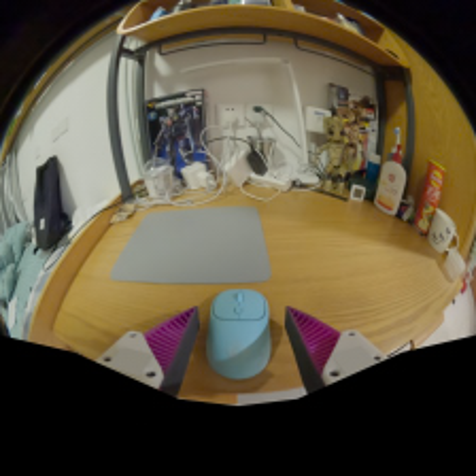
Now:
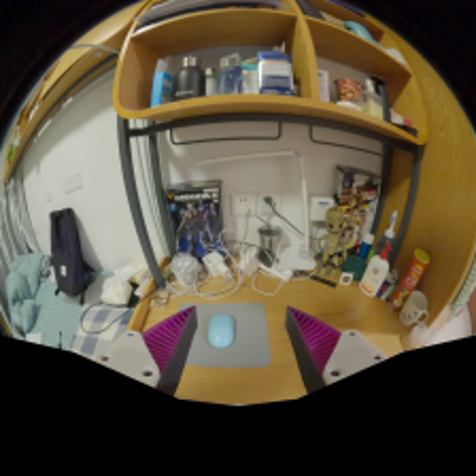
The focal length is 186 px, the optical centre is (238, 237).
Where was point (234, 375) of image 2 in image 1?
[208, 295]
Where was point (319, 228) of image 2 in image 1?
[318, 145]
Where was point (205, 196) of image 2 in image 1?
[187, 99]
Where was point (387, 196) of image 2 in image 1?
[387, 122]
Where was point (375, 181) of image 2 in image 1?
[371, 102]
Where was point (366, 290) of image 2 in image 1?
[384, 205]
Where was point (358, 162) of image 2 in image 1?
[351, 86]
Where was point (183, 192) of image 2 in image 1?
[165, 98]
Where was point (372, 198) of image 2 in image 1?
[372, 118]
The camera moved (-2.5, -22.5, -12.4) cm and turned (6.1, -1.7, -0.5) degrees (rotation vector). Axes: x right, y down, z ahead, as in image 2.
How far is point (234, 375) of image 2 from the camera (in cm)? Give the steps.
Match in image 1: (208, 295)
Lens distortion: too large to triangulate
Estimated depth: about 35.1 cm
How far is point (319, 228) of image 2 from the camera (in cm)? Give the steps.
Match in image 1: (318, 145)
Lens distortion: too large to triangulate
Estimated depth: about 71.3 cm
